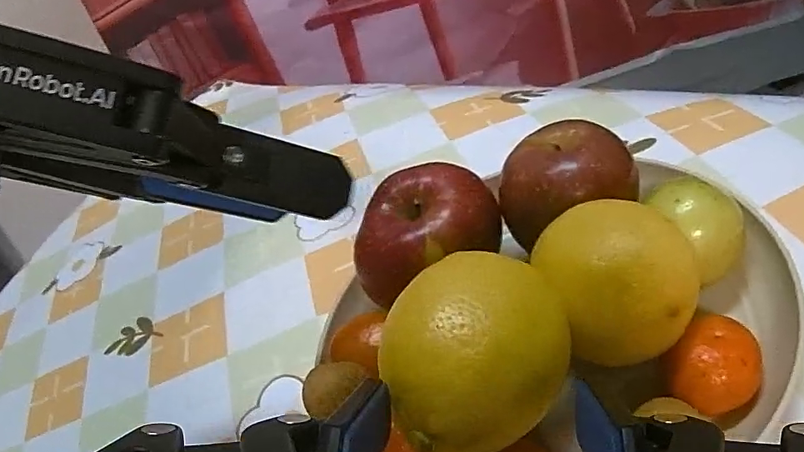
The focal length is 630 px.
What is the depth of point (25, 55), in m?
0.093
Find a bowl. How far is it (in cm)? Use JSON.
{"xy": [763, 292], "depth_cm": 23.0}
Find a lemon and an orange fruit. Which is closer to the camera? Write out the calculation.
Lemon: pixel (476, 340), depth ≈ 16.5 cm
Orange fruit: pixel (712, 367), depth ≈ 19.7 cm
Comparison: 16.5 < 19.7
Closer: lemon
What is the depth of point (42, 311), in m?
0.403
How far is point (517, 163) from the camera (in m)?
0.265
